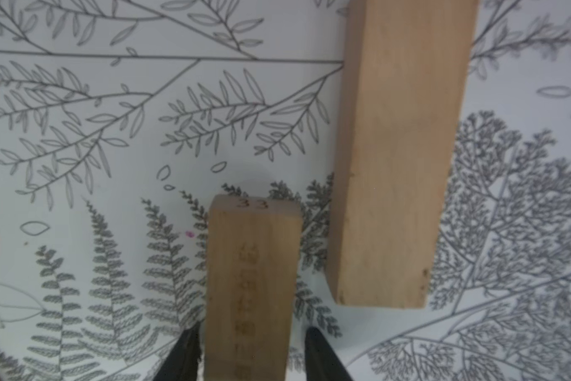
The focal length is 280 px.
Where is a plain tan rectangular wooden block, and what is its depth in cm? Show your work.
Position in the image: (255, 227)
Endpoints: (207, 313), (291, 318)
Size in the image = √((291 - 207)² + (318 - 313)²) = 84 px
Physical size ≈ 2.4 cm
Distance from the camera = focal length · physical size / size in the image = 280 · 2.4 / 84 = 8.0 cm
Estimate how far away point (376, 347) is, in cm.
9.8
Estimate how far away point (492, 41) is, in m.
0.077
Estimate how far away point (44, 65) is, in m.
0.082
